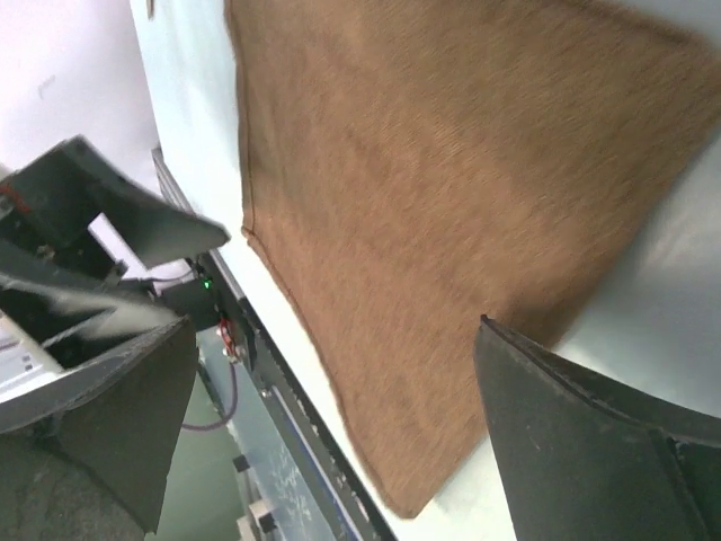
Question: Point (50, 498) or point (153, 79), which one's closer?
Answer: Point (50, 498)

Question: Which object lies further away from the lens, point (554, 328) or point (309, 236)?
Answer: Point (309, 236)

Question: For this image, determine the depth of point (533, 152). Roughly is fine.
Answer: 0.13 m

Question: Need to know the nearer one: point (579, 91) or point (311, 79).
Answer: Point (579, 91)

